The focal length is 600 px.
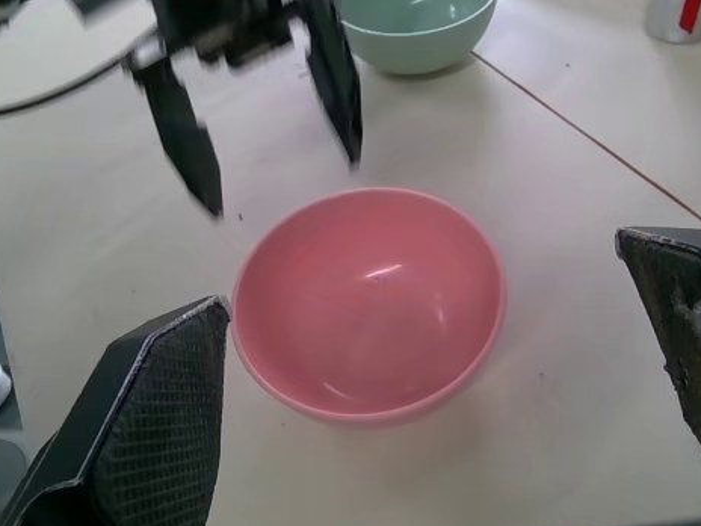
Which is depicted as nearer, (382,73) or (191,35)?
(191,35)

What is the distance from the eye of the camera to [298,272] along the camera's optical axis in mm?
324

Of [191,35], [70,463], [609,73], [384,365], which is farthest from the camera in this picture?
[609,73]

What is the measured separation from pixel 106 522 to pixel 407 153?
35.7cm

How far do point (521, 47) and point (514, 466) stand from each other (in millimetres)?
337

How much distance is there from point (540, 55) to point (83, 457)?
1.548 ft

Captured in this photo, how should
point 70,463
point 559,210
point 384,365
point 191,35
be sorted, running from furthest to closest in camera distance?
point 559,210, point 384,365, point 191,35, point 70,463

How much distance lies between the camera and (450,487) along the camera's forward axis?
26.1cm

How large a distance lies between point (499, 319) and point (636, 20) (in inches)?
13.70

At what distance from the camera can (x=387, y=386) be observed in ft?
0.953

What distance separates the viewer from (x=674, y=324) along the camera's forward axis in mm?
83

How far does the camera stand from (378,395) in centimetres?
28.7

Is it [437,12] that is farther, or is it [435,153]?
[437,12]

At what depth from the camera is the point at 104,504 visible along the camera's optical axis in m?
0.062

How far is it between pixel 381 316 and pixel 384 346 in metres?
0.018

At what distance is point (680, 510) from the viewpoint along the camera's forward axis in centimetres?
24.9

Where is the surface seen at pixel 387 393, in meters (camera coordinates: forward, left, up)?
(0.288, -0.018, -0.063)

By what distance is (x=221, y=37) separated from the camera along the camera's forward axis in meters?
0.244

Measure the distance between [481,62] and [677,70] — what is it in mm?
146

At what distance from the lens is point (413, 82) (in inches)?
17.73

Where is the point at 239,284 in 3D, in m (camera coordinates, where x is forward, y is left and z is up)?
(0.303, 0.056, -0.011)

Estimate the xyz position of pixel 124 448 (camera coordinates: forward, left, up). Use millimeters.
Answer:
(66, 25, -20)

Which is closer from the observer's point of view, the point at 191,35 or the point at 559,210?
the point at 191,35
